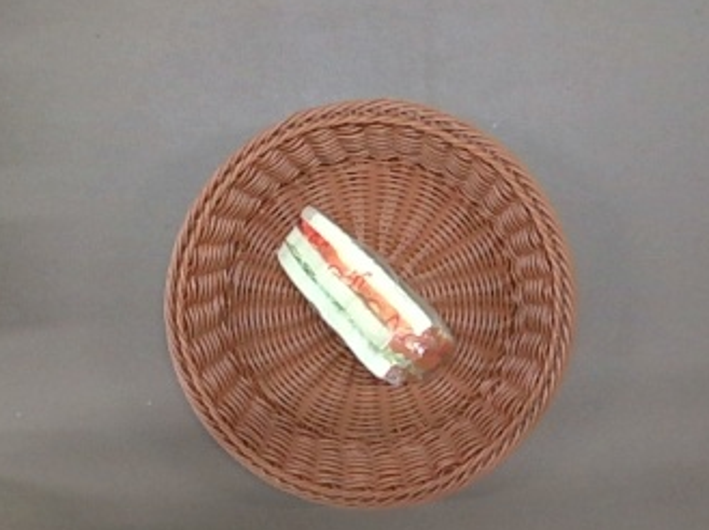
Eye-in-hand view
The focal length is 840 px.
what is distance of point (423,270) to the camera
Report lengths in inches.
24.0 inches.

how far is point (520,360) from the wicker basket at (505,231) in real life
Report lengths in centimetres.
9.2 centimetres.

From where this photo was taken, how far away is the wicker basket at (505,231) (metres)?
0.590 metres.

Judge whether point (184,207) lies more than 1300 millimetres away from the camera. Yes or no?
No.

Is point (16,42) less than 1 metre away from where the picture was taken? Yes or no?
Yes.

